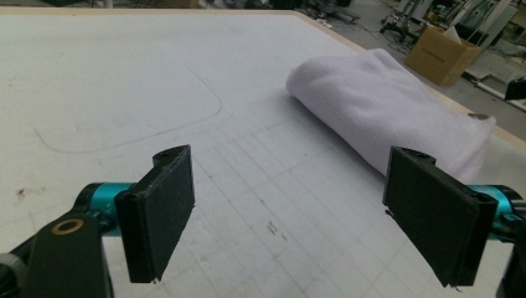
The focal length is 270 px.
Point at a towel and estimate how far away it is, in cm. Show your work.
Pixel: (366, 96)
Edges: (304, 63), (477, 169)
Size in pixels = √((477 − 304)² + (169 − 63)²) = 203 px
Physical size ≈ 17.9 cm
Distance = focal length × physical size / size in pixels = 270 × 17.9 / 203 = 23.8 cm
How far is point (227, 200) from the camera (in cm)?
17.9
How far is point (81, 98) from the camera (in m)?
0.215
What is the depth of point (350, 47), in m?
0.510
